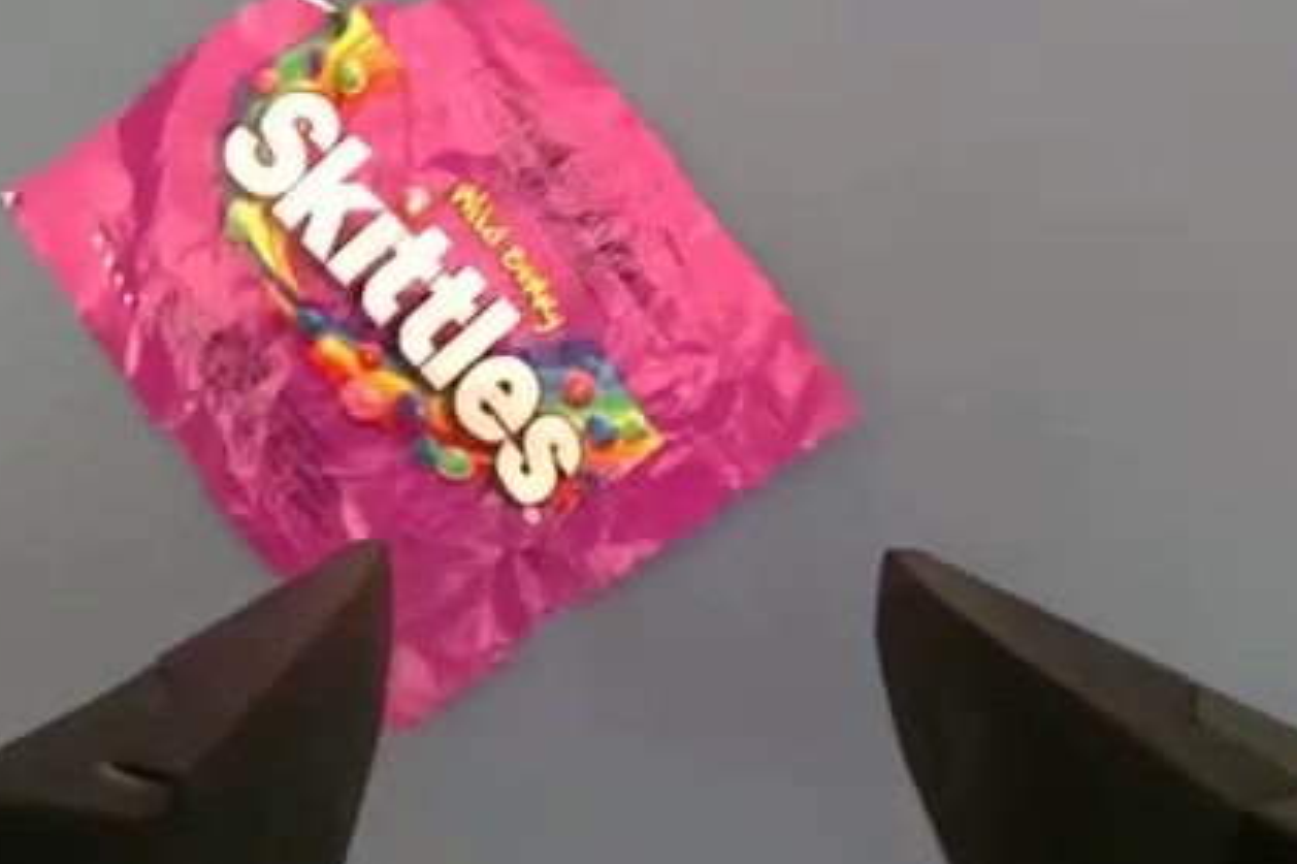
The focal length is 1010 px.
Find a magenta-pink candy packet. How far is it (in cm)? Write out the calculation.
Location: (453, 339)
Edge pixels: (214, 29), (626, 571)
Apparent size = √((626 - 214)² + (571 - 29)²) = 681 px
Physical size ≈ 8.9 cm
Distance = focal length · physical size / apparent size = 1010 · 8.9 / 681 = 13.2 cm
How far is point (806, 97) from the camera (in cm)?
13.3
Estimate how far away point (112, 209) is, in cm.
13.2
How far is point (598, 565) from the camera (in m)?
0.13
